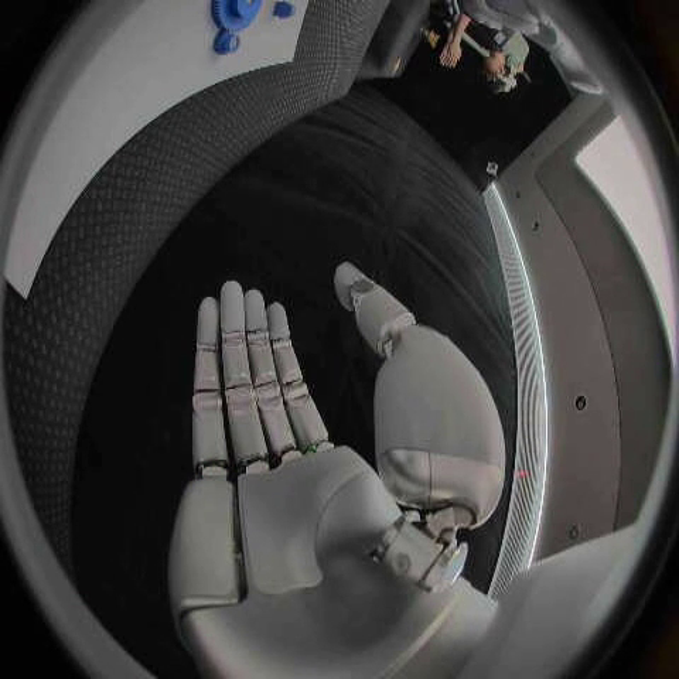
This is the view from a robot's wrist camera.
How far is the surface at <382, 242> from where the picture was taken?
approximately 0.749 metres
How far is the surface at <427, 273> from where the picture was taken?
approximately 0.801 metres
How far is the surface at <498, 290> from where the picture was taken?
approximately 1.108 metres
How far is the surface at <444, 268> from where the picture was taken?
approximately 0.870 metres
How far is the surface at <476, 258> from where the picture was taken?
approximately 1.078 metres
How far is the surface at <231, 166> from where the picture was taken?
approximately 0.221 metres
